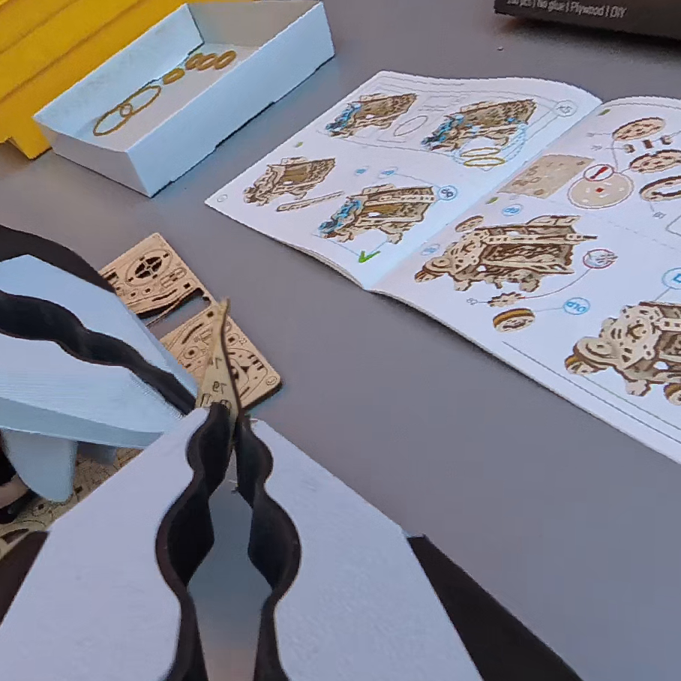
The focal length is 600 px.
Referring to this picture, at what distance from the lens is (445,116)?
35.9cm

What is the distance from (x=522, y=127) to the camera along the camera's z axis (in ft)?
1.066

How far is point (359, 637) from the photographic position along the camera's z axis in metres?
0.073

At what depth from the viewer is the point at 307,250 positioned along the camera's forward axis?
307 millimetres

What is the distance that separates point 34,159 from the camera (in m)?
0.543

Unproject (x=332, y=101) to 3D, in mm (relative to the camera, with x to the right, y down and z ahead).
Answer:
(-13, -142, 425)

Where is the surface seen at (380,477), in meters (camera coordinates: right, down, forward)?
(0.012, 0.049, 0.207)

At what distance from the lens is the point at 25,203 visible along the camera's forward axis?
0.480 meters

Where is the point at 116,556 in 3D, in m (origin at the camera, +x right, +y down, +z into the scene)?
(-0.034, 0.032, 0.081)

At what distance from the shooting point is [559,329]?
0.762 ft

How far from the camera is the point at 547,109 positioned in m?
0.329

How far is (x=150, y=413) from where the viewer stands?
14.5 cm
